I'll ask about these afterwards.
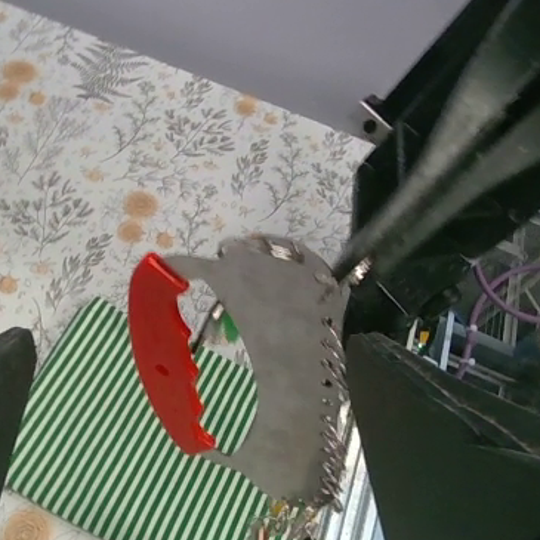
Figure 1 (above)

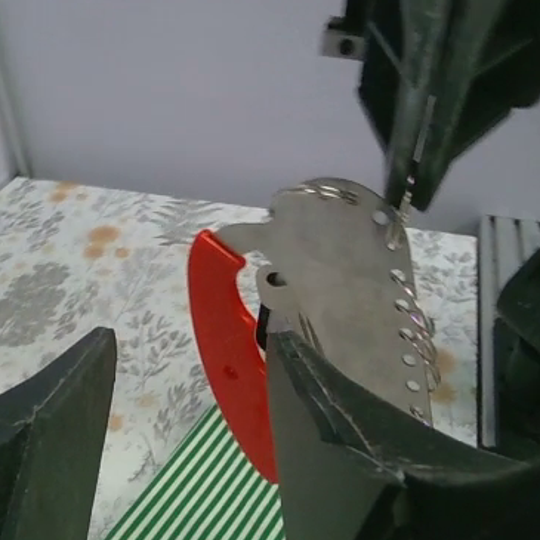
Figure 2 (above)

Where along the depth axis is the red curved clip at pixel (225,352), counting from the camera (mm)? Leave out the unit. 210
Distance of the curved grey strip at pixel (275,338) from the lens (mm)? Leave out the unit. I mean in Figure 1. 183
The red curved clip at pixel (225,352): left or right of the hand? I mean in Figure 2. right
